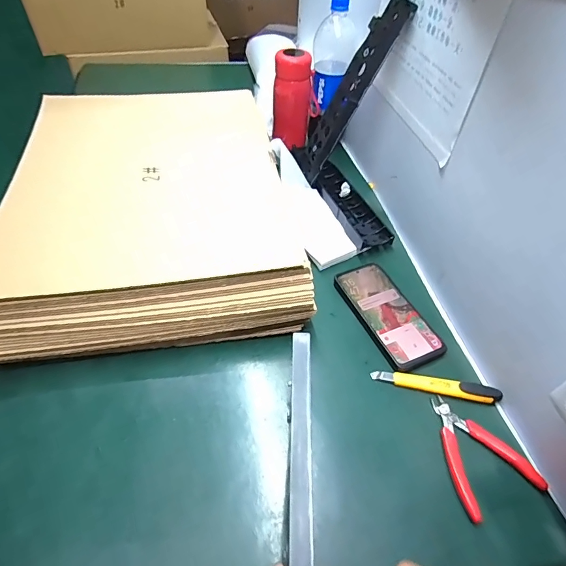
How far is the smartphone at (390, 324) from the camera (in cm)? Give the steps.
Edges: (353, 269), (425, 363)
Real size across the line of sight ≈ 16.3 cm
Size in the image = √((425 − 353)² + (363 − 269)²) = 118 px
Focal length ≈ 380 px
Depth = focal length × real size ÷ size in the image = 380 × 16.3 ÷ 118 = 52.5 cm
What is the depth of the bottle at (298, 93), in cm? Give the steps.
Edges: (292, 48), (291, 150)
Real size across the line of sight ≈ 19.8 cm
Size in the image = √((292 − 291)² + (150 − 48)²) = 102 px
Depth = focal length × real size ÷ size in the image = 380 × 19.8 ÷ 102 = 73.8 cm
